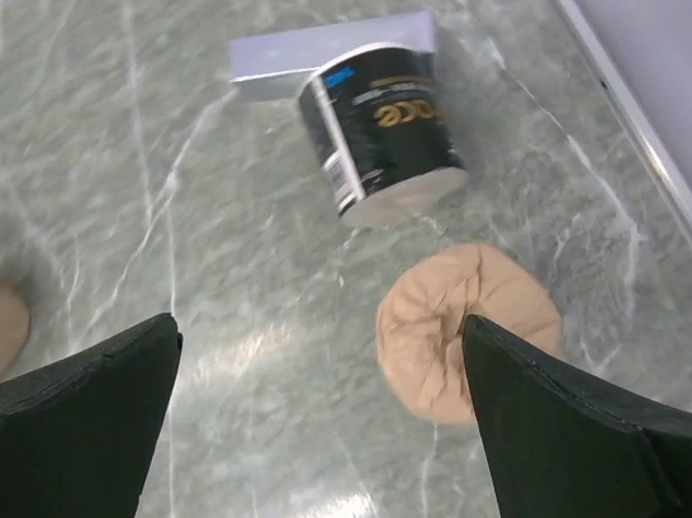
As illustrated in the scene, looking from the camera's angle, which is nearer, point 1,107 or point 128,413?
point 128,413

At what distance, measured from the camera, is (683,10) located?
1.173ft

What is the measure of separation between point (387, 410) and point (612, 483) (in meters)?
0.350

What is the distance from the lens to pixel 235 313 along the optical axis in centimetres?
43.6

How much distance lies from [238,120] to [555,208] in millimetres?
287

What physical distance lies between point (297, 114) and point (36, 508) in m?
0.409

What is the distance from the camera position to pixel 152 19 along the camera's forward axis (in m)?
0.487

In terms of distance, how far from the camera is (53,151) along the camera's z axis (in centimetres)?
48.6

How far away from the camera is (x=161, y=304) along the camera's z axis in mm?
448

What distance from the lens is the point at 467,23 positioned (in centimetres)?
43.6

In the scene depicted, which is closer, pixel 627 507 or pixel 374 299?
pixel 627 507

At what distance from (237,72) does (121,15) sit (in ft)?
0.583

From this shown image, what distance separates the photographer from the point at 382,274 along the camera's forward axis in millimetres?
420

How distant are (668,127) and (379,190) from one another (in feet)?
0.850

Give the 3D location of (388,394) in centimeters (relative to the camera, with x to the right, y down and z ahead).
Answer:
(3.5, 11.1, 40.6)

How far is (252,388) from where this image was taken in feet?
1.393

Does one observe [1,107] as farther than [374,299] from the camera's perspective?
Yes

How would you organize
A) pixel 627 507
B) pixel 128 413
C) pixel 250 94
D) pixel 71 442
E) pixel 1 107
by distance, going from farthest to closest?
pixel 1 107, pixel 250 94, pixel 128 413, pixel 71 442, pixel 627 507

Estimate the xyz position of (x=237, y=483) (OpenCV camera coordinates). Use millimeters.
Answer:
(-92, 191, 417)

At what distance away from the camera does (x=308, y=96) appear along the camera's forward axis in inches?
14.17

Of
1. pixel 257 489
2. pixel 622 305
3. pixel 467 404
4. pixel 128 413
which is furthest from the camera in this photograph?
pixel 257 489

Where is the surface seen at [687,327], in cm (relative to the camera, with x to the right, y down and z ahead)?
(25.9, 5.2, 37.9)

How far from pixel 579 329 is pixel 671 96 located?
0.657 feet
